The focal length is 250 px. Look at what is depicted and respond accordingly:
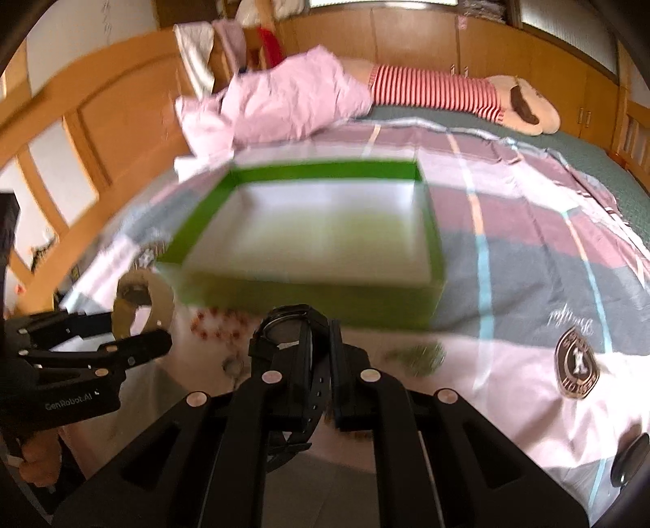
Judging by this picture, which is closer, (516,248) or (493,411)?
(493,411)

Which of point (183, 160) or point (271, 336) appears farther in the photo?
point (183, 160)

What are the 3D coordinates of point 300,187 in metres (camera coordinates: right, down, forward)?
(-0.030, -0.111, 0.350)

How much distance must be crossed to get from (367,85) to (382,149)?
19.03 inches

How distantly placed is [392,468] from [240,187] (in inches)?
15.41

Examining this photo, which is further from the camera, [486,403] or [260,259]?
[260,259]

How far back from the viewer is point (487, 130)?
560 millimetres

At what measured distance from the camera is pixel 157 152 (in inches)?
20.30

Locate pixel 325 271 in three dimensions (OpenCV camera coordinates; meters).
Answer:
(0.005, 0.008, 0.273)

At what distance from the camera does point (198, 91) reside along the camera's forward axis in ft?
1.85

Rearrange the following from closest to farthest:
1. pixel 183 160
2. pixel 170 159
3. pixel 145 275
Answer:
1. pixel 145 275
2. pixel 183 160
3. pixel 170 159

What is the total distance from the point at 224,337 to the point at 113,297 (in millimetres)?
243

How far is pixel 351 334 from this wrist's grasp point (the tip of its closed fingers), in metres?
0.10

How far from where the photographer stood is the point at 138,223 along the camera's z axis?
38.5 cm

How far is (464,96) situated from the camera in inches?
25.40

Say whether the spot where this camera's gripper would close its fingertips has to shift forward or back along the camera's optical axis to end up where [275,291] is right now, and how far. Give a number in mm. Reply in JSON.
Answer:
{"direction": "forward", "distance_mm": 71}

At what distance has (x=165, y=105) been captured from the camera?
48.8 centimetres

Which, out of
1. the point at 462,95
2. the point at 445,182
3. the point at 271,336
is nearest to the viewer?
the point at 271,336

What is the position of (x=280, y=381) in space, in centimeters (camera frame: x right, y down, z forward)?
(-1.2, 3.6, 7.0)

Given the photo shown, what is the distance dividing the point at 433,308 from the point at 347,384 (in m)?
0.14

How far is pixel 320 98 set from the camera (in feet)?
1.81

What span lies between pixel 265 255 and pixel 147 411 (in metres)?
0.23

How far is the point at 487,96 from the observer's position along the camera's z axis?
23.47 inches

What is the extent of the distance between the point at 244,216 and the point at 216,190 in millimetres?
67

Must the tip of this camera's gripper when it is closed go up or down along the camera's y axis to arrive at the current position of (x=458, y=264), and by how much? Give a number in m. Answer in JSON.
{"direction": "up", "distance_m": 0.037}

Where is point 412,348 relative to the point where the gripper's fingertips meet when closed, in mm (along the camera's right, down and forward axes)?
(78, 36, 70)

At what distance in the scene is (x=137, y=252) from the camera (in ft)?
1.19
